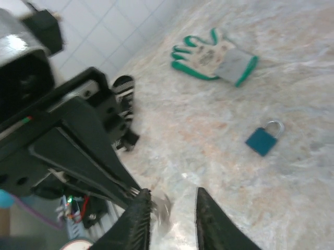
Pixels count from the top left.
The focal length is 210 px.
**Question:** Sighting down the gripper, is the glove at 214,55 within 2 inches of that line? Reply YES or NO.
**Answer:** NO

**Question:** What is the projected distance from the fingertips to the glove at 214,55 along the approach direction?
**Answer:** 40.4 centimetres

